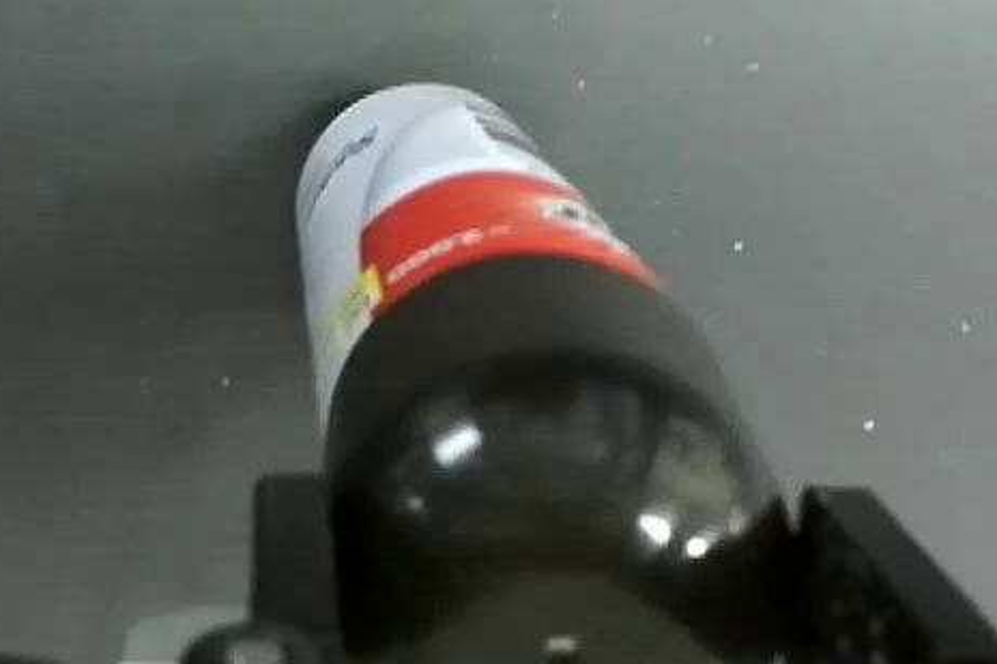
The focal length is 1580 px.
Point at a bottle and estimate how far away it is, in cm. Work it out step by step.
Position in the image: (548, 482)
Endpoints: (324, 455), (732, 409)
Apparent size = sqrt((732 - 324)^2 + (455 - 409)^2) = 411 px
Actual size: about 4.4 cm
Distance from the camera = focal length * actual size / apparent size = 1580 * 4.4 / 411 = 16.9 cm
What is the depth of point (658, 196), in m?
0.352
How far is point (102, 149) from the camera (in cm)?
34.4
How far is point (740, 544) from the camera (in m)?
0.164
